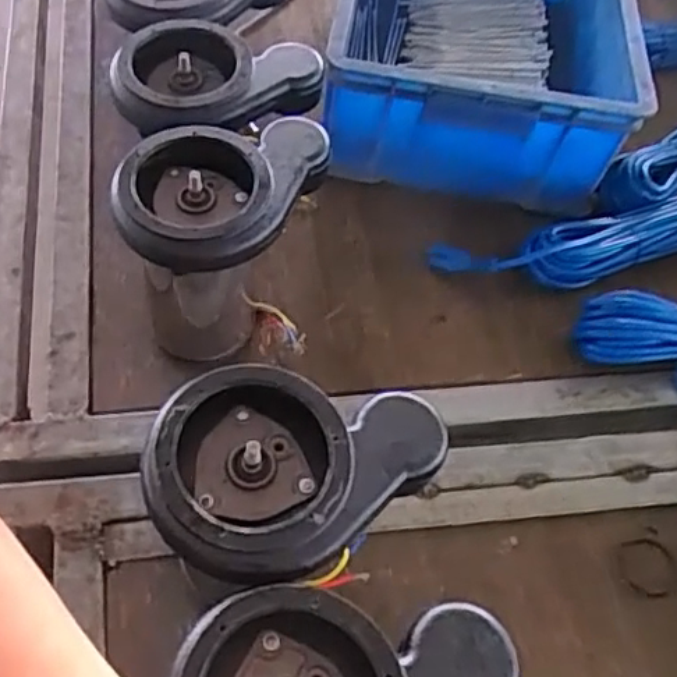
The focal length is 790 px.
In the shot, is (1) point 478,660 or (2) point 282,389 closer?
(1) point 478,660

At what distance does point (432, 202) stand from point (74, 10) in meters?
0.513

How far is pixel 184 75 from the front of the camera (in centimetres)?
63.2

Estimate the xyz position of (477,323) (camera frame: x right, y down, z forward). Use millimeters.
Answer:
(126, -15, 744)

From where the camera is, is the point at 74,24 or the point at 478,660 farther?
the point at 74,24

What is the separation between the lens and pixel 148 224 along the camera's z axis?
530 mm

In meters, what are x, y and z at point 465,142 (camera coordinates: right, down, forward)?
(0.122, -0.191, 0.768)

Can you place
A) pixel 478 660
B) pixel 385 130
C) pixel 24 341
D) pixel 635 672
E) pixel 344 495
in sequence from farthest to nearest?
1. pixel 385 130
2. pixel 24 341
3. pixel 635 672
4. pixel 344 495
5. pixel 478 660

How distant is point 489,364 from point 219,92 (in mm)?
338

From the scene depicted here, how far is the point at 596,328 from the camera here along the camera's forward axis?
0.714m

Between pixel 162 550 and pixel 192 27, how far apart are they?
430 millimetres

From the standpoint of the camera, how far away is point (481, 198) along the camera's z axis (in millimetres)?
817

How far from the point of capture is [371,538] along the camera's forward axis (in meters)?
0.622

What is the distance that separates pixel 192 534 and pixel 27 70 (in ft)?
2.102

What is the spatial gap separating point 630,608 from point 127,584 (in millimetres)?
378

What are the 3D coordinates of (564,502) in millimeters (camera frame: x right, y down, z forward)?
(180, 131, 668)

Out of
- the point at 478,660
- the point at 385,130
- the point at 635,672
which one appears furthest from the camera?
the point at 385,130

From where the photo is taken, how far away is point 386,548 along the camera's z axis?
619 mm

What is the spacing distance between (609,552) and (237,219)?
0.392 meters

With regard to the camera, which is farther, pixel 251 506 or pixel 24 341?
pixel 24 341

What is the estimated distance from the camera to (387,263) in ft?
2.541

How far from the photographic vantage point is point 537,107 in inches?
28.77

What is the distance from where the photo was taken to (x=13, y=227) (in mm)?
745
